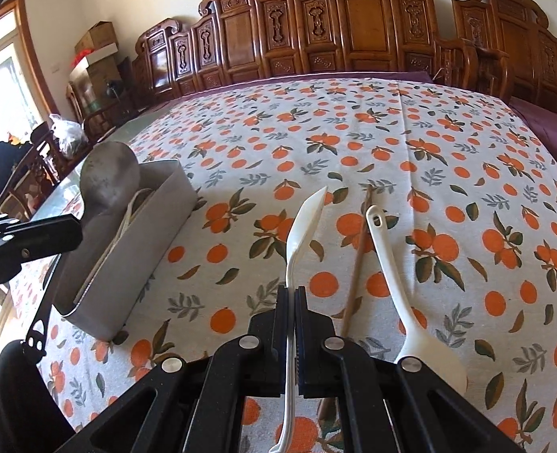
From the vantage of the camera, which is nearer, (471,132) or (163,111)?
(471,132)

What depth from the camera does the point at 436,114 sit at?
1.079ft

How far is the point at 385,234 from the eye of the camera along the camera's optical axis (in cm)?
18.4

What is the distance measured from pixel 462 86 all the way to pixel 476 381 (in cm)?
76.9

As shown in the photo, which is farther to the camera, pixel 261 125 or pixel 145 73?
pixel 145 73

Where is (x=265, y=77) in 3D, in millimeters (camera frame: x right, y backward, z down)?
(-82, -1204, -832)

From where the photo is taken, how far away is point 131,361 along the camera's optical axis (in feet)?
0.519

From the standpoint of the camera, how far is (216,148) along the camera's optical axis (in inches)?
14.79

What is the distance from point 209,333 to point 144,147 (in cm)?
51.8

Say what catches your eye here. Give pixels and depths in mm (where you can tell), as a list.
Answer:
- orange-print tablecloth (472,188): 202 mm
- tray (160,204): 224 mm
- brown chopstick (356,260): 183 mm
- metal spoon (110,178)
- white spoon (306,220): 143 mm

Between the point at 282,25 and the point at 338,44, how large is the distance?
0.320 metres

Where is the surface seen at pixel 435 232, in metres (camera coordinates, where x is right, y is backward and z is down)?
(0.134, -0.179, 0.005)

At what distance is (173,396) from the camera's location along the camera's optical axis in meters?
0.053

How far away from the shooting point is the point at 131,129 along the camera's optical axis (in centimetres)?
74.1

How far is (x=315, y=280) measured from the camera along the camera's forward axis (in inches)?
7.03

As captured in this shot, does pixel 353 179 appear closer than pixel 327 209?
No

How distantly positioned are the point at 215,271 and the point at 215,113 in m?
0.455

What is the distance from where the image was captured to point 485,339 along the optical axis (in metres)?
0.109
